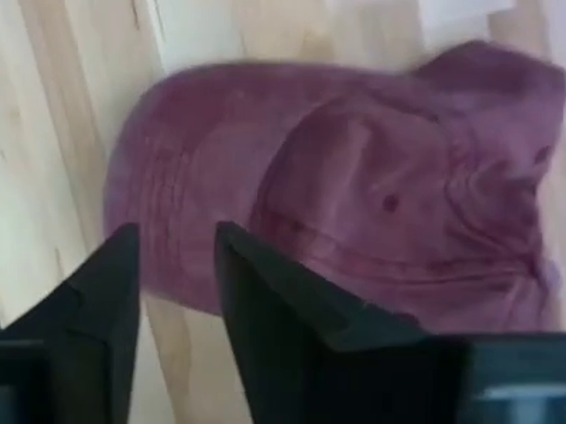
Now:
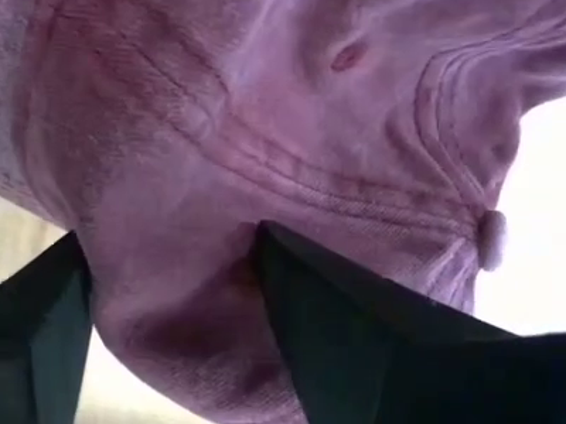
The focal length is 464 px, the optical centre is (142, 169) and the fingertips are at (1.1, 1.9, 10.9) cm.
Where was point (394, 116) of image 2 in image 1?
[446, 222]
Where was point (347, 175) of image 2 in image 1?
[437, 262]
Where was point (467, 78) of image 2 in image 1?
[477, 189]
